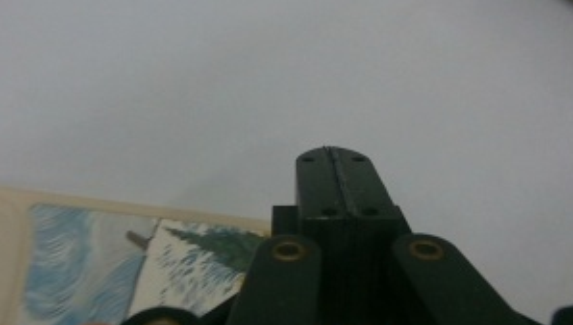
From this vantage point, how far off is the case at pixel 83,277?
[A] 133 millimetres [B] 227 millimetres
A

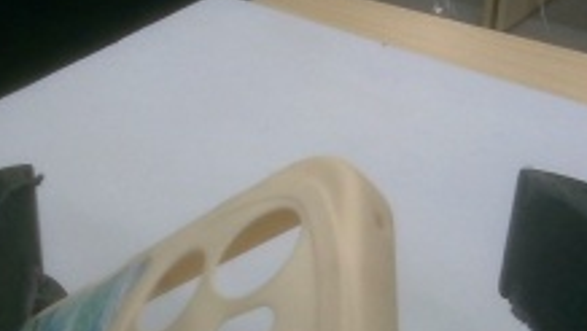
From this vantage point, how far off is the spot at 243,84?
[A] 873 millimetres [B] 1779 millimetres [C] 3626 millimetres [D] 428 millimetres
D

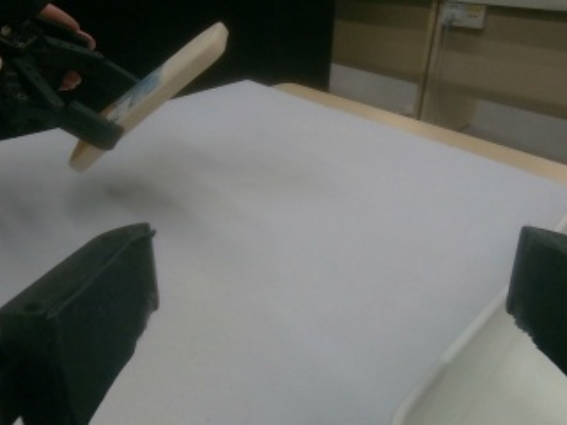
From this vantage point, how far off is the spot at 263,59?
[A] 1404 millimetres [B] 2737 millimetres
A

